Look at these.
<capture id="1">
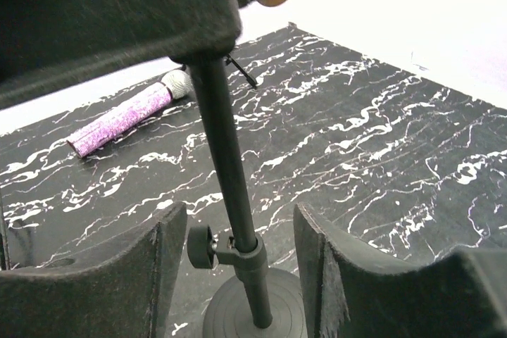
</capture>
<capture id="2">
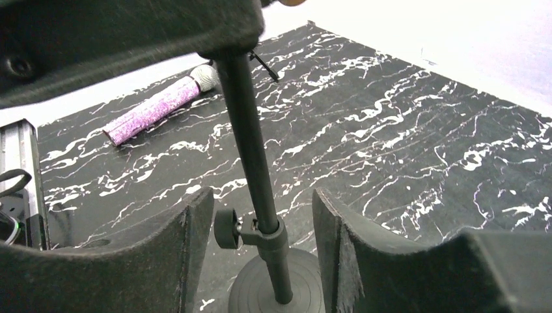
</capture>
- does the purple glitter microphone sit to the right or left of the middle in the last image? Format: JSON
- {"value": "left"}
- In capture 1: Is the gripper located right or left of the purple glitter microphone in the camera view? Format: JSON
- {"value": "right"}
